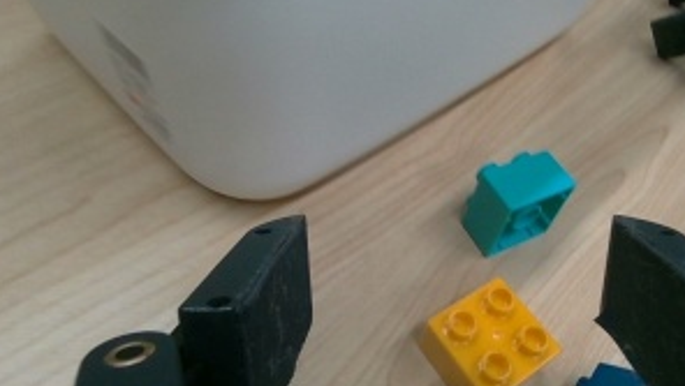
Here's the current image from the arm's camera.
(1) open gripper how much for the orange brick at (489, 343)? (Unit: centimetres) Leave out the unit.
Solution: 3.5
